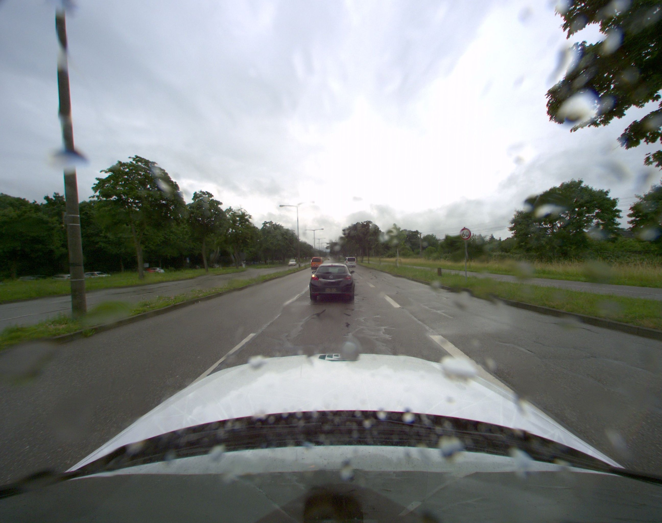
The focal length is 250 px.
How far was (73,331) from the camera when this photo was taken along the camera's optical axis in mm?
4977

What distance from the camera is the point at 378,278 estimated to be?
19711mm

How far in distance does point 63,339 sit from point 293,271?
82.8 ft

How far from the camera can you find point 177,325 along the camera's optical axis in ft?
19.2

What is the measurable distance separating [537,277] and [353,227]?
166ft

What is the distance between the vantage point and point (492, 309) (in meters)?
7.50

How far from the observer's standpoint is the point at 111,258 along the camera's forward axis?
43434 mm

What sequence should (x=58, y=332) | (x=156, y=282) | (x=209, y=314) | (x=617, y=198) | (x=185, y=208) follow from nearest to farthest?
(x=58, y=332)
(x=209, y=314)
(x=156, y=282)
(x=185, y=208)
(x=617, y=198)

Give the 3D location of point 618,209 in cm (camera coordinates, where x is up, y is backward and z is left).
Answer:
(603, -2961, -3385)

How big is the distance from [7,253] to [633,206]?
2752 inches

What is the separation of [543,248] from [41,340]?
45027mm

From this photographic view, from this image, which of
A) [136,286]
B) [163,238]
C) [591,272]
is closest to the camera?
[591,272]

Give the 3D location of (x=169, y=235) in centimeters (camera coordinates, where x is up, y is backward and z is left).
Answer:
(510, -5300, 3546)

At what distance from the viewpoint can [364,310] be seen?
8219 mm

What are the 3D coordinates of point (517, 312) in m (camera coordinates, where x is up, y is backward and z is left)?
(-1.48, -7.01, -5.15)

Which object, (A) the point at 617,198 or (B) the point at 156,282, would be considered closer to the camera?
(B) the point at 156,282

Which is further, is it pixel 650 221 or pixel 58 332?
pixel 650 221

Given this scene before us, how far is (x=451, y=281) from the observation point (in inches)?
531

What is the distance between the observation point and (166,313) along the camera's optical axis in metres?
7.37

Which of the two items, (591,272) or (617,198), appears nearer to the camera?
(591,272)

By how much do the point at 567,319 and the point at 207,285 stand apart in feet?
43.9

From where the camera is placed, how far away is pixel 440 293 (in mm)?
11169

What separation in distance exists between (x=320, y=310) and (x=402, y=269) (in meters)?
18.3
